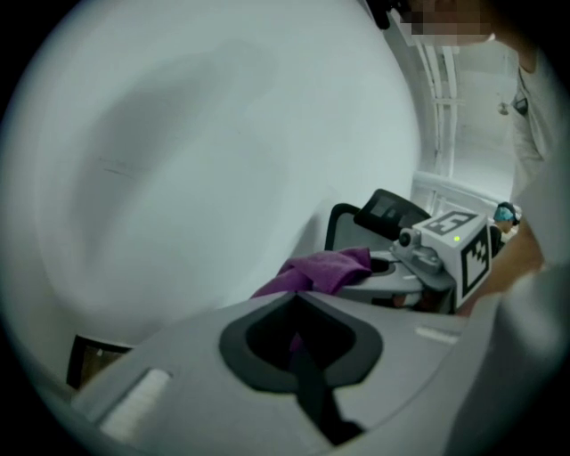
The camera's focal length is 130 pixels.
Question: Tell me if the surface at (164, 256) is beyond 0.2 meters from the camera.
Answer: Yep.

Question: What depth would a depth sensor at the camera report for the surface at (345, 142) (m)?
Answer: About 0.550 meters.

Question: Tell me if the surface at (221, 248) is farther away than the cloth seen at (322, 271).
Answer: Yep.

